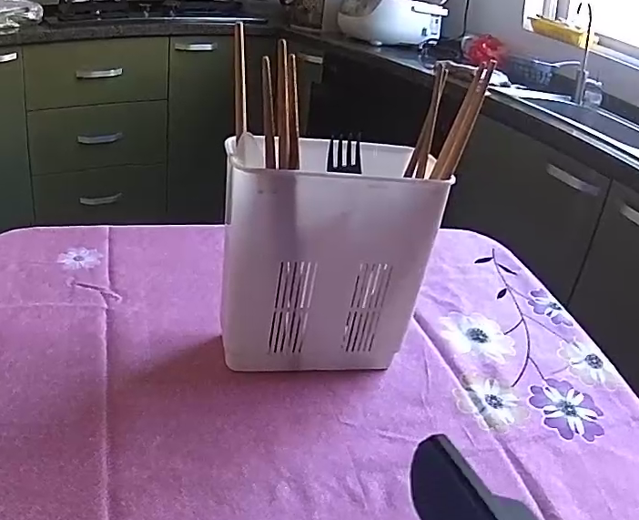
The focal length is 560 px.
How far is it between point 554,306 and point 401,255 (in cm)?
27.4

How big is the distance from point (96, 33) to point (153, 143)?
1.415 ft

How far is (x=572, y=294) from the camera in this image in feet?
3.403

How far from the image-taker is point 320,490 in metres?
0.319

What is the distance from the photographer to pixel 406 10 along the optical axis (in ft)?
5.141

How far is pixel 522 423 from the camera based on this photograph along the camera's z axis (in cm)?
40.0

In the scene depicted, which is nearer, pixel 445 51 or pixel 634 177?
pixel 634 177

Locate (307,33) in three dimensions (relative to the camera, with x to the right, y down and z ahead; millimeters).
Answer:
(-12, -739, 1739)

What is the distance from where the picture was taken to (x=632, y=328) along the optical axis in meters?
0.917

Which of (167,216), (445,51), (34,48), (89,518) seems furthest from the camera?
(167,216)

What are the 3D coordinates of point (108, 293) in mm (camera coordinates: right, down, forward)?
(-179, 28, 454)

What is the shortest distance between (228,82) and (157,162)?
1.208ft

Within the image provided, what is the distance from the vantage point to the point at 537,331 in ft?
1.687

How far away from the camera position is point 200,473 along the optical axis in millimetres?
313

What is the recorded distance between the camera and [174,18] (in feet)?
5.526

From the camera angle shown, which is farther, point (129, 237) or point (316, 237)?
point (129, 237)

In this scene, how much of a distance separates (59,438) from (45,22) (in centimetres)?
167.6

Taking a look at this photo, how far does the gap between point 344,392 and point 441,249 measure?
11.03 inches

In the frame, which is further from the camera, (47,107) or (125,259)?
(47,107)

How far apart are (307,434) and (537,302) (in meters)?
0.321

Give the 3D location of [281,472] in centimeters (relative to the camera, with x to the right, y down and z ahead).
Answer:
(-1.9, 12.8, 32.5)

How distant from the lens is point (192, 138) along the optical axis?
187.1cm

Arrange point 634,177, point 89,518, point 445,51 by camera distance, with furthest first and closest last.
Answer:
point 445,51
point 634,177
point 89,518
